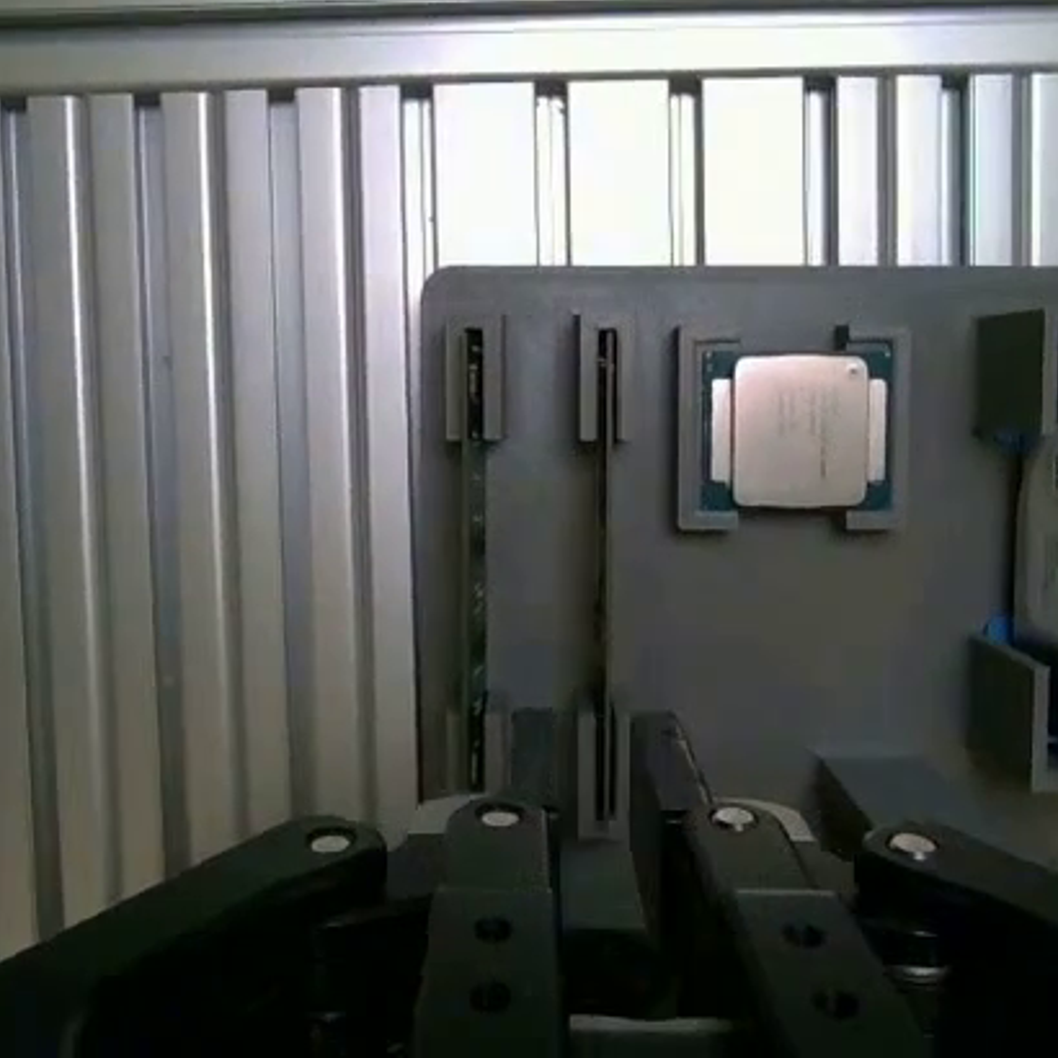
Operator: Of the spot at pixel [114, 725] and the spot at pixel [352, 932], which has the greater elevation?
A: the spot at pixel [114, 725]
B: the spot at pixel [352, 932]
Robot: B: the spot at pixel [352, 932]
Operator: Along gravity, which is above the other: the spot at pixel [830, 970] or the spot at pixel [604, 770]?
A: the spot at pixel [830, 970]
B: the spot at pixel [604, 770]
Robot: A: the spot at pixel [830, 970]
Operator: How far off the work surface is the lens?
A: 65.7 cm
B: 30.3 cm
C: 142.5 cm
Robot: B: 30.3 cm
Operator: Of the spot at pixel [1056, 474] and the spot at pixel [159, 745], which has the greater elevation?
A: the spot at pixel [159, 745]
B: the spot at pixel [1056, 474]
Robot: B: the spot at pixel [1056, 474]
